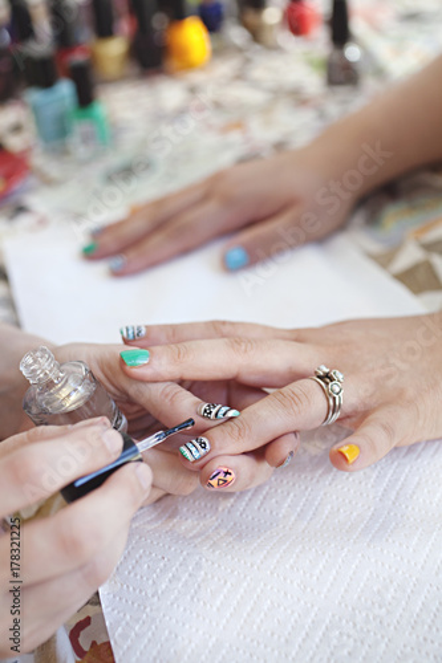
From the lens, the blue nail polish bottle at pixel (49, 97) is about 25.6 inches away.
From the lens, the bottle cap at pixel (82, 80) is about 25.0 inches away.
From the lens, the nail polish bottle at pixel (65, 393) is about 15.6 inches away.
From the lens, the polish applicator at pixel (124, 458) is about 14.5 inches away.
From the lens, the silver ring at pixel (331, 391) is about 16.8 inches away.
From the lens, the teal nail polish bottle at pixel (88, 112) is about 25.3 inches away.
